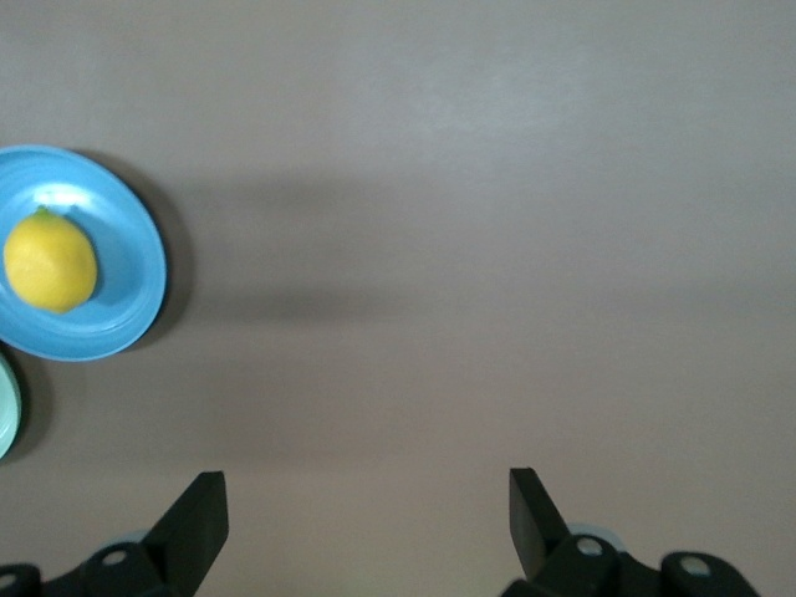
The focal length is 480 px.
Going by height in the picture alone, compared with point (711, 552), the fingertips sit higher.
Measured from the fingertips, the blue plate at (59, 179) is 43 cm away.
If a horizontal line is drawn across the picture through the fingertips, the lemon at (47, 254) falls above it.
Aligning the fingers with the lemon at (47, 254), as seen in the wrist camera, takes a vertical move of 7 cm up.
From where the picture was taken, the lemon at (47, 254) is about 40 cm away.
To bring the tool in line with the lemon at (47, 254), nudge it left.
